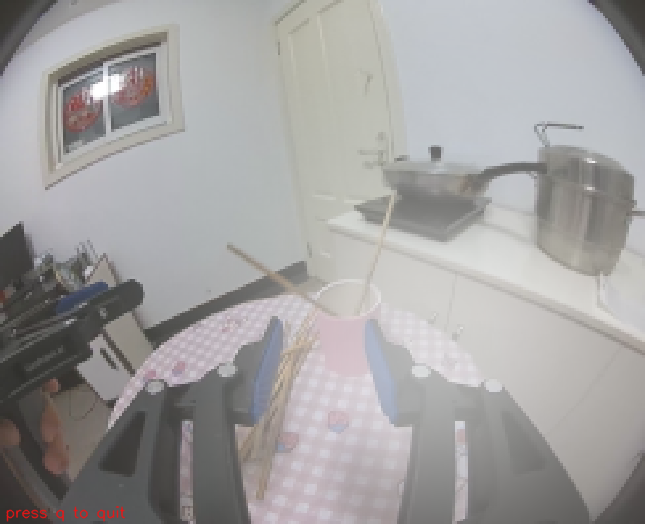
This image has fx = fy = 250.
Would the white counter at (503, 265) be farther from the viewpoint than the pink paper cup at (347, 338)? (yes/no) yes
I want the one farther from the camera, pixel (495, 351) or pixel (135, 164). pixel (135, 164)
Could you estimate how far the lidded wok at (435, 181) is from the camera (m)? 0.503
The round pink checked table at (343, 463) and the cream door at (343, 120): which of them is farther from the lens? cream door
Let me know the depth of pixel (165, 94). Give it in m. 1.089
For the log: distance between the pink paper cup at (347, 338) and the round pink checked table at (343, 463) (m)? 0.148
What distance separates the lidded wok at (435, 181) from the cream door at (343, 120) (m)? 0.832
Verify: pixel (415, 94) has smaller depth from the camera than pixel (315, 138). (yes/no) yes
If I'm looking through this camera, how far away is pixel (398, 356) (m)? 0.089
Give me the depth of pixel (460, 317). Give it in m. 0.439
